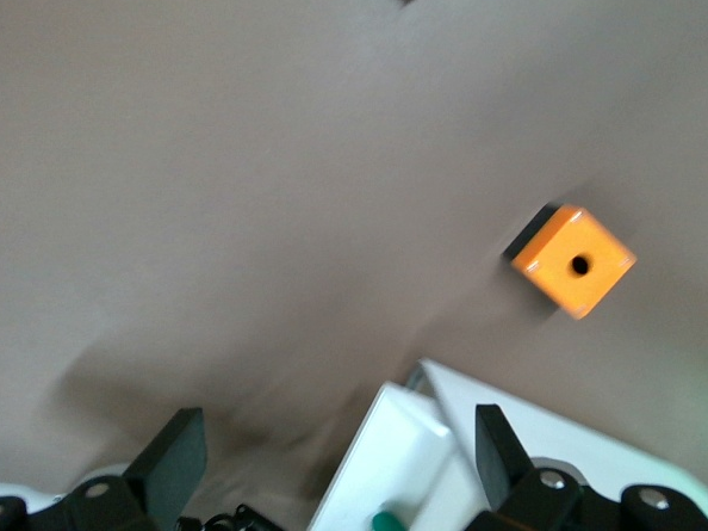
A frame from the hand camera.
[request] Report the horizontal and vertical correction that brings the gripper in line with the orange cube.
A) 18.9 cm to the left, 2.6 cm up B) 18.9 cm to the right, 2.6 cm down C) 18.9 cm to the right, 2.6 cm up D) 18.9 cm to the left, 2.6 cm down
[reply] C
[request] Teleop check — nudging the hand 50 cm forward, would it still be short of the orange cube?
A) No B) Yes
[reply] A
